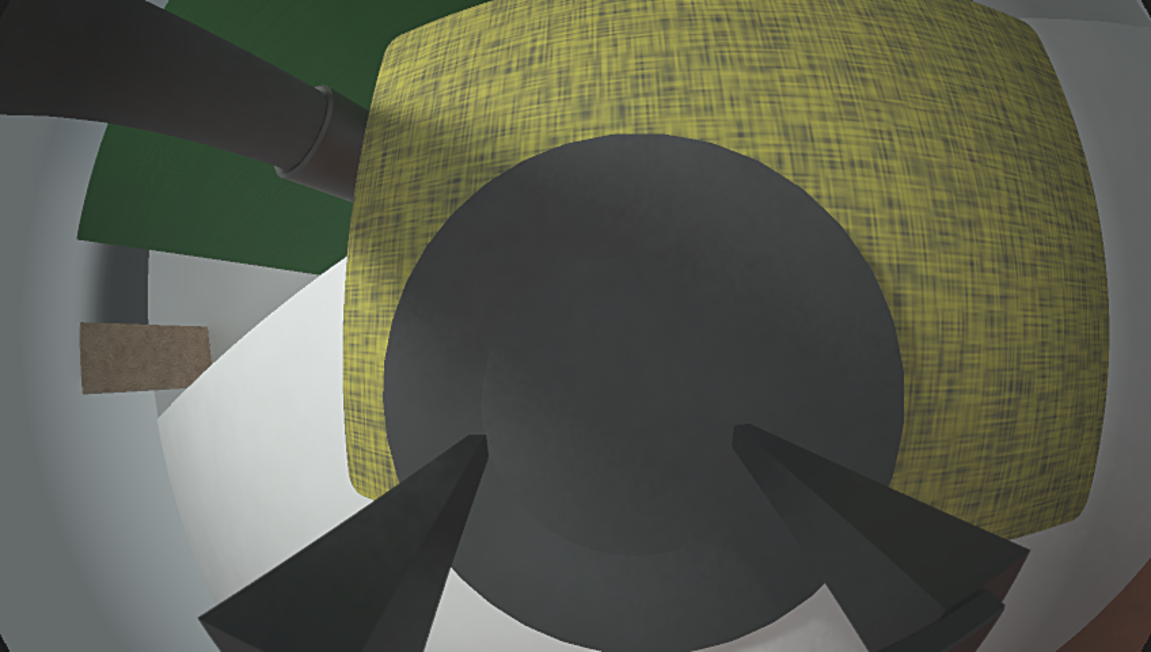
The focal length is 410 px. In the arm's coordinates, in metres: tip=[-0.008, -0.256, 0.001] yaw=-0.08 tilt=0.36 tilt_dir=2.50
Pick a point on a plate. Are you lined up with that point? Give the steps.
Plate: pixel (639, 385)
Where the gripper would land: (643, 408)
Error right in the image: about -0.001 m
Error up in the image: about 0.011 m
Image right, in the arm's axes = (cos(yaw), sin(yaw)) = (cos(-0.08), sin(-0.08)) = (0.997, -0.080)
Image up, in the arm's axes = (-sin(yaw), cos(yaw)) = (0.080, 0.997)
Move = error right * image right + error up * image up = -0.001 * (0.997, -0.080) + 0.011 * (0.080, 0.997) = (0.000, 0.011) m
Goal = tip + move = (-0.008, -0.256) + (0.000, 0.011) = (-0.008, -0.245) m
Length of the move = sqrt(0.000^2 + 0.011^2) = 0.011 m
Lined up (within 0.02 m)? 0.011 < 0.02, so yes
